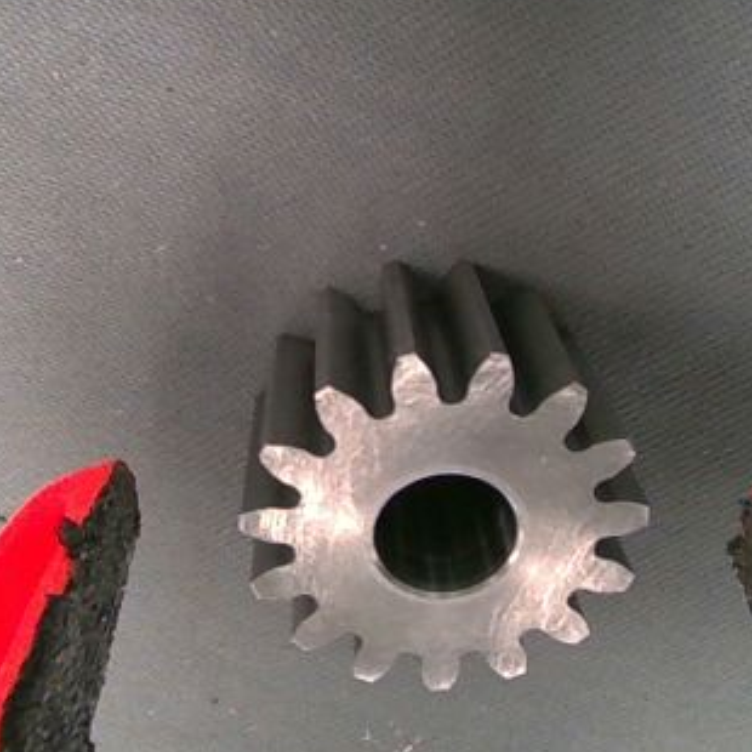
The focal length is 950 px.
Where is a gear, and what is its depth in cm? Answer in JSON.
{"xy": [476, 449], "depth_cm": 9.2}
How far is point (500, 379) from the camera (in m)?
0.09
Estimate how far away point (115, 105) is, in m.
0.10
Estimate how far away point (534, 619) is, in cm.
10.0
